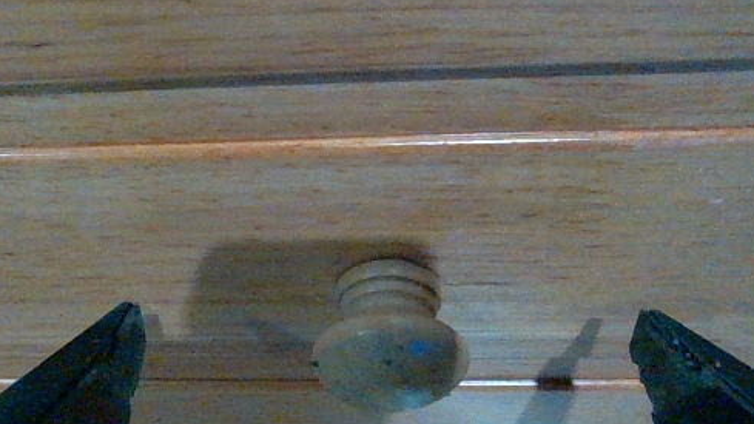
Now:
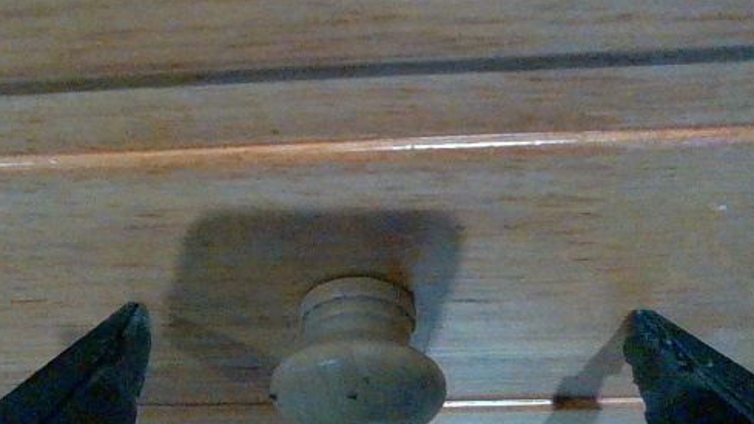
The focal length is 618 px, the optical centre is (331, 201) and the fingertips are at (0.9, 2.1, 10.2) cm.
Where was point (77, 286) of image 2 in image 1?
[123, 270]
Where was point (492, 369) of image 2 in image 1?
[506, 348]
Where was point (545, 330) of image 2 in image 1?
[556, 312]
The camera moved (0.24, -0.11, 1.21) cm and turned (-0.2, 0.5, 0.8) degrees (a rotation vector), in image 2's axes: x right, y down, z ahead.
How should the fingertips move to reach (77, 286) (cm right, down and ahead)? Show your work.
Same point in image 1: (123, 270)
Lens distortion: small
With the camera's turn undone = (123, 270) rotated by (0.2, -0.5, -0.8) degrees = (118, 271)
Parallax in x = 118 - 77 = 41 px
Pixels from centre = 118 - 331 = -213 px
Depth = (focal length × move right - pixels from centre × move ahead) / parallax = (618 × 0.24 - (-213) × 1.21) / 41 = (148.32 - (-257.73)) / 41 = 406.05 / 41 = 9.9 cm
Right of the camera = (x - centre x) × depth / focal length = (77 - 331) × 9.9 / 618 = -4.1 cm
Down from the camera = (y - centre y) × depth / focal length = (286 - 201) × 9.9 / 618 = 1.4 cm
From the fingertips = (right, down, depth) - fingertips = (-4.1, 1.4, 9.9) - (0.9, 2.1, 10.2) = (-5.0, -0.7, -0.3) cm
Between the fingers? maybe
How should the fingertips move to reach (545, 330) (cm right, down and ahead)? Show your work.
Same point in image 1: (556, 312)
Lens distortion: too large to triangulate
Depth by eye ≈ 10.4 cm
Right of the camera = (x - centre x) × depth / focal length = (545 - 331) × 10.4 / 618 = 3.6 cm
Down from the camera = (y - centre y) × depth / focal length = (330 - 201) × 10.4 / 618 = 2.2 cm
From the fingertips = (right, down, depth) - fingertips = (3.6, 2.2, 10.4) - (0.9, 2.1, 10.2) = (2.7, 0.1, 0.2) cm
Between the fingers? maybe
